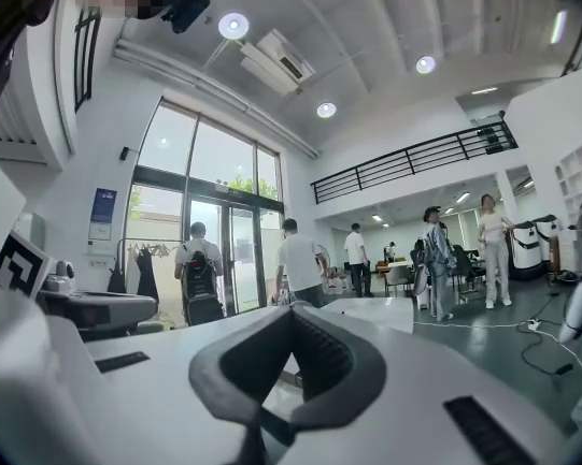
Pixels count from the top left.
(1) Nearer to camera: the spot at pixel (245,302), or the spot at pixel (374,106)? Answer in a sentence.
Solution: Between the spot at pixel (374,106) and the spot at pixel (245,302), the nearer to the camera turns out to be the spot at pixel (245,302).
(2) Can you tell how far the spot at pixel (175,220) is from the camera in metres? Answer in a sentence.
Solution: The spot at pixel (175,220) has a depth from the camera of 2.43 metres.
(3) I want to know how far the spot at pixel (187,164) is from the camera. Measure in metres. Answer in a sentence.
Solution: The spot at pixel (187,164) has a depth from the camera of 2.61 metres.
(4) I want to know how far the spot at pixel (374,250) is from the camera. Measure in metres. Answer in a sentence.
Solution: In camera coordinates, the spot at pixel (374,250) has a depth of 7.04 metres.
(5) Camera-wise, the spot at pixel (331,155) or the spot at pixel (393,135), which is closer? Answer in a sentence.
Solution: Comparing how far the spot at pixel (331,155) and the spot at pixel (393,135) are from the camera, the nearer is the spot at pixel (393,135).
